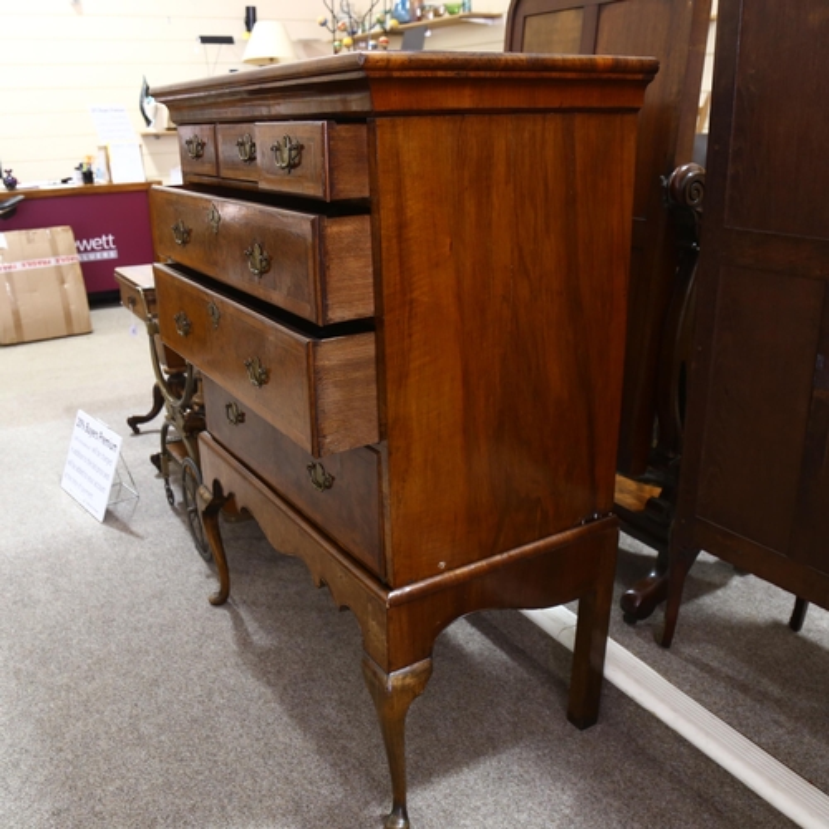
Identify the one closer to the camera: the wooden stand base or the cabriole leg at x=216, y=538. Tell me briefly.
The wooden stand base, I think.
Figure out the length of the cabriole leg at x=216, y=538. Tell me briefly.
Somewhere around 1.0 feet.
